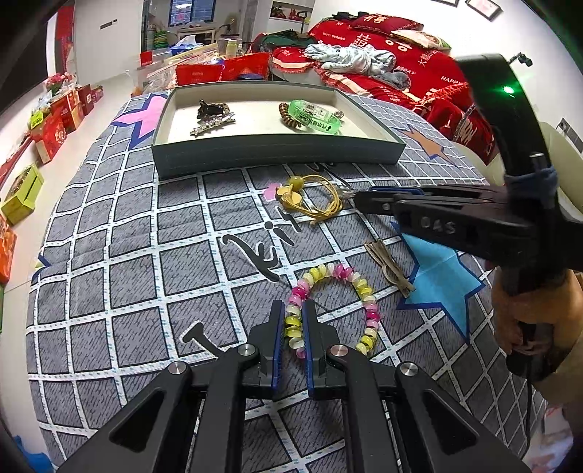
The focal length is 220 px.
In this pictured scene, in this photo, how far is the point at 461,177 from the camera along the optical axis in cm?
33.1

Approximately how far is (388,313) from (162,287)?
156 mm

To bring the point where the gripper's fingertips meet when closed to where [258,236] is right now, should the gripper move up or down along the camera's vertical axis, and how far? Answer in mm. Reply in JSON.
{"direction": "up", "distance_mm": 44}

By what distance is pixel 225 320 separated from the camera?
0.409 ft

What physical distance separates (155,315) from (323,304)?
108 millimetres

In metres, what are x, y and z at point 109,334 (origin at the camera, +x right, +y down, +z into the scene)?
(-0.117, 0.054, 0.098)

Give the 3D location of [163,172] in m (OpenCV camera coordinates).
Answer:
(-0.120, -0.071, 0.174)

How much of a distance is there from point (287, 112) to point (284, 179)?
0.409 feet

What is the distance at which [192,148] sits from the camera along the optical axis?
0.166 metres

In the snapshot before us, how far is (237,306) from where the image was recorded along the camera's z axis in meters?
0.131

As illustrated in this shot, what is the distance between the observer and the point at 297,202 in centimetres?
18.2

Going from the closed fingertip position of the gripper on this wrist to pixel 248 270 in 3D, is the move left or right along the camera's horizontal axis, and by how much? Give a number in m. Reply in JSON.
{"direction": "left", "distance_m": 0.030}

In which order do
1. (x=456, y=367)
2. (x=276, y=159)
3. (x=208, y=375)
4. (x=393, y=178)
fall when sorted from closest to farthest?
(x=208, y=375)
(x=456, y=367)
(x=276, y=159)
(x=393, y=178)

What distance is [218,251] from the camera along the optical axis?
14.8cm

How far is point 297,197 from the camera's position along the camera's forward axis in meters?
0.185

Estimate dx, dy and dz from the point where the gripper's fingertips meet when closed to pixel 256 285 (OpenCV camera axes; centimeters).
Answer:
(-2.4, -1.1, 1.1)

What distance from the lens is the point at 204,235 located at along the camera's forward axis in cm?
15.2

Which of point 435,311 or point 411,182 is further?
point 411,182

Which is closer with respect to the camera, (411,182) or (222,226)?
(222,226)

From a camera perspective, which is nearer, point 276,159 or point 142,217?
point 142,217

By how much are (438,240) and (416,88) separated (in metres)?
1.803

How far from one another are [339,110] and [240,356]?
16.55 inches

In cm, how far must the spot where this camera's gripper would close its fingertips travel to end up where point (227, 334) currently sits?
4.2

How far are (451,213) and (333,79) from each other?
63.65 inches

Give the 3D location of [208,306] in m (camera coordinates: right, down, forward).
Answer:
(-0.052, 0.035, 0.127)

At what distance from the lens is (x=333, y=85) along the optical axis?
121.7 cm

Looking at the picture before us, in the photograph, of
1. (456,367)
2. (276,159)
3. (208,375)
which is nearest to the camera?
(208,375)
